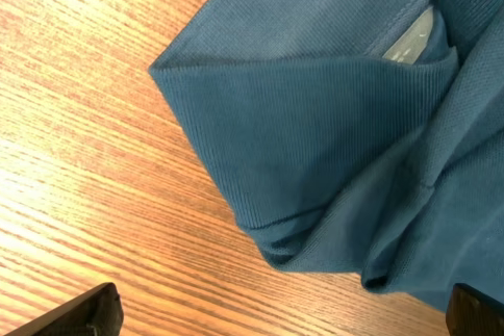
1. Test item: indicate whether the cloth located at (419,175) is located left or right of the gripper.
right
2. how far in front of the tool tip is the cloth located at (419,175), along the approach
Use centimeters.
around 7.9 centimeters
